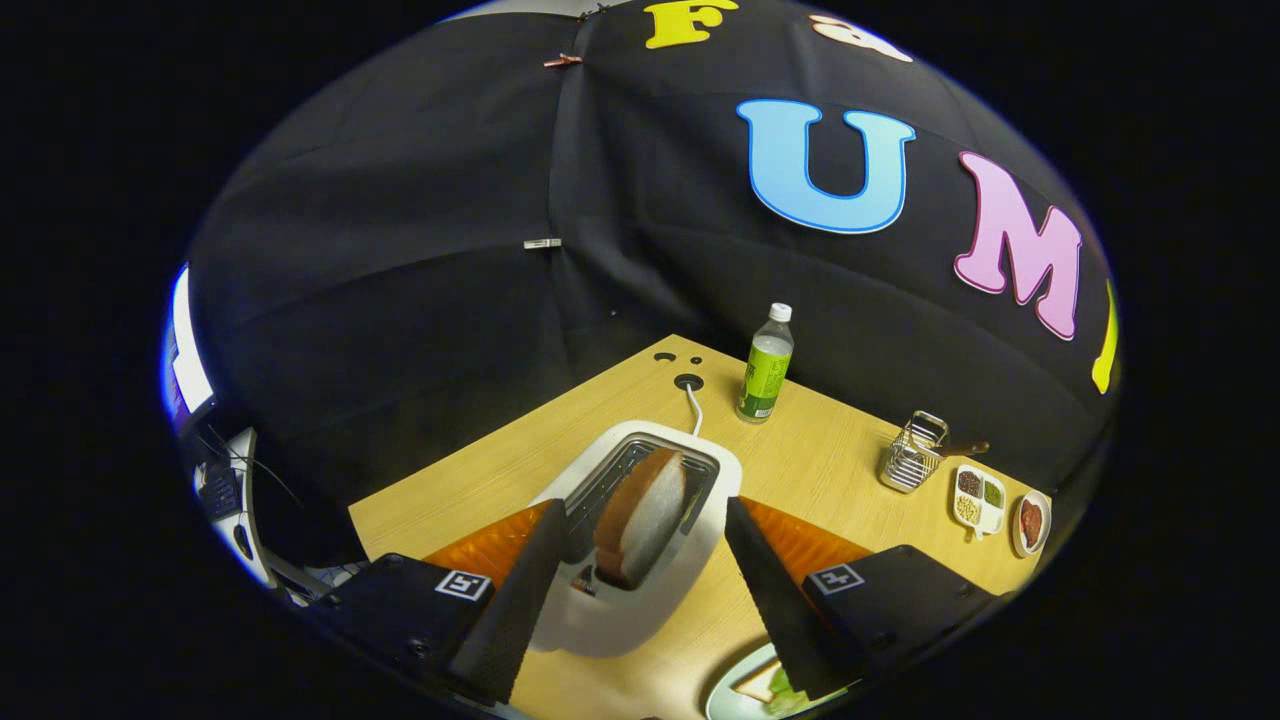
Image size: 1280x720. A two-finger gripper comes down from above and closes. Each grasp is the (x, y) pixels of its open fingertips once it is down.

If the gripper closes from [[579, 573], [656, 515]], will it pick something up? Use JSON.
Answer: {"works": false, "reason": "finger_hits_object"}

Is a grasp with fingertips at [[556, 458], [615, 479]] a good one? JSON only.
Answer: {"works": false, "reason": "misses"}

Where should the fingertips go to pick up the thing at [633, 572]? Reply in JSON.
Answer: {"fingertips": [[599, 499], [683, 528]]}

